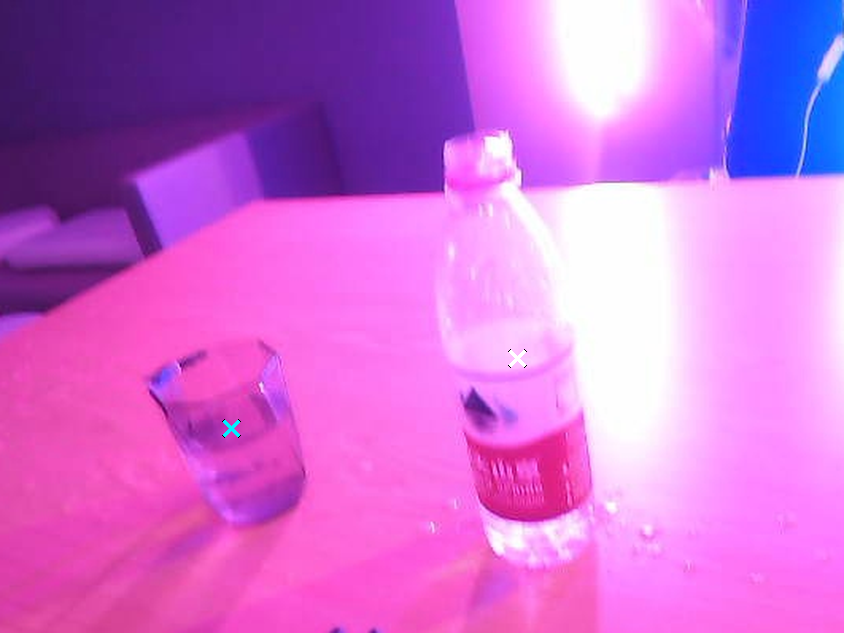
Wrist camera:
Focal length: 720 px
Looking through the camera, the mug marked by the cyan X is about 43.8 cm away.
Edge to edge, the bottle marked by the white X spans 6.0 cm.
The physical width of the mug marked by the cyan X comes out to 7.2 cm.
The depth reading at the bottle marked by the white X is 33.5 cm.
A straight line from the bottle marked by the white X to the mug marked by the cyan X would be 19.5 cm long.
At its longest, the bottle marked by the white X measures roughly 23.0 cm.
